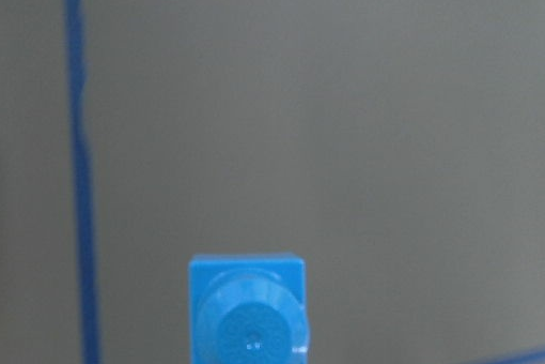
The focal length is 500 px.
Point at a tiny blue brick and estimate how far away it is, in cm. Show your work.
Pixel: (249, 320)
Endpoints: (191, 358), (306, 356)
Span in pixels = √((306 − 191)² + (358 − 356)²) = 115 px
Physical span ≈ 3.3 cm
Distance from the camera = focal length × physical span ÷ span in pixels = 500 × 3.3 ÷ 115 = 14.3 cm
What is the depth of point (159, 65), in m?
0.292
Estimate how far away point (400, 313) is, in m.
0.344
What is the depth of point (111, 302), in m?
0.286
